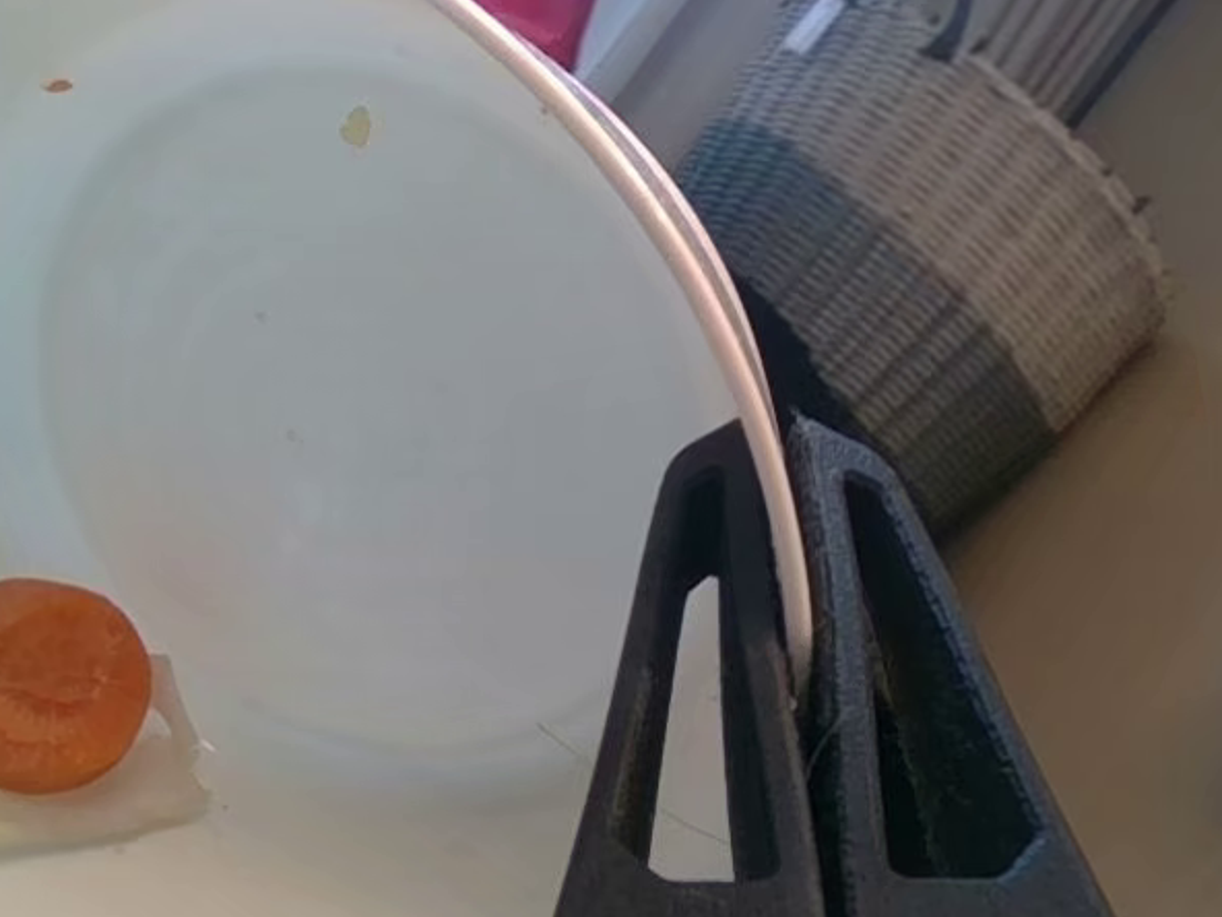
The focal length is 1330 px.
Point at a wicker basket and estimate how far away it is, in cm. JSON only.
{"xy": [927, 232], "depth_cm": 99.5}
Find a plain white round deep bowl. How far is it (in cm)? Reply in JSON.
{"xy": [102, 263], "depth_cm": 17.9}
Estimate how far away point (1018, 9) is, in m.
1.364
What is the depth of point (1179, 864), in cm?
82.7
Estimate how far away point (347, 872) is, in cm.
19.7
